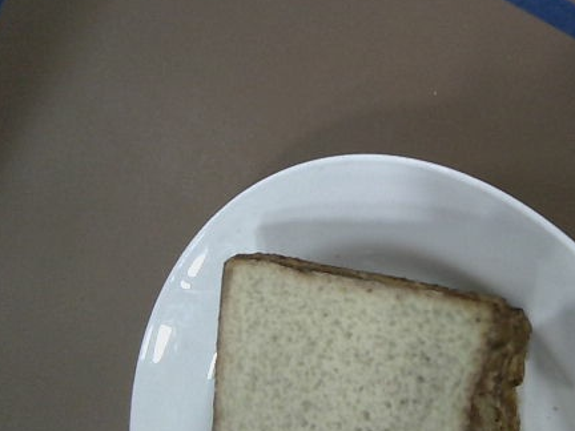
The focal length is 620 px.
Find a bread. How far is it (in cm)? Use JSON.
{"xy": [369, 382], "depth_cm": 19.0}
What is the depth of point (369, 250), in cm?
22.6
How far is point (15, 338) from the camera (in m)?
0.36
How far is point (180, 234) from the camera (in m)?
0.30
